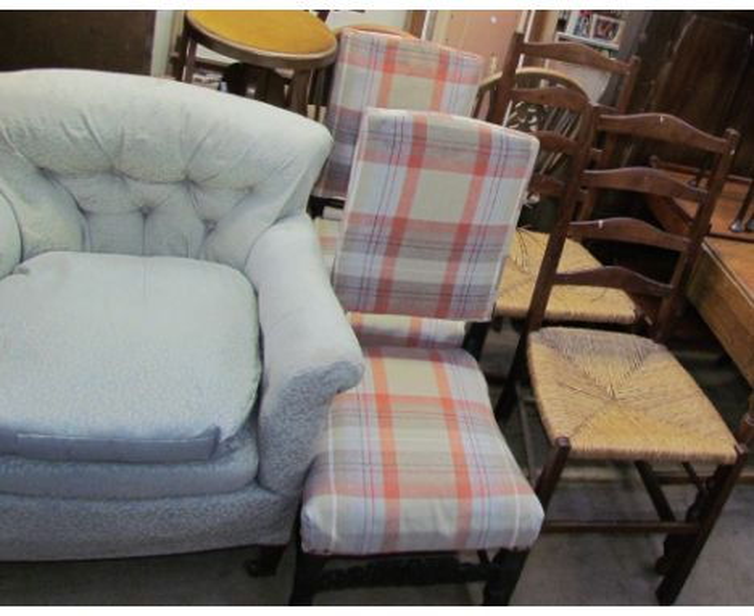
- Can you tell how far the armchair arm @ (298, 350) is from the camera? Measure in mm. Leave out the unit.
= 2019
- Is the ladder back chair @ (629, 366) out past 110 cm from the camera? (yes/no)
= Yes.
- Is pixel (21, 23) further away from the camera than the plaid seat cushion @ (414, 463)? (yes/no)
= Yes.
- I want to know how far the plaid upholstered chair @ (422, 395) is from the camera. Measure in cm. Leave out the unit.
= 223.1
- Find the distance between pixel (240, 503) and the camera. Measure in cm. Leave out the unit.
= 210.5
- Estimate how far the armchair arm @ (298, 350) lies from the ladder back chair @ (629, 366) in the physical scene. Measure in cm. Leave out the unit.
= 87.1
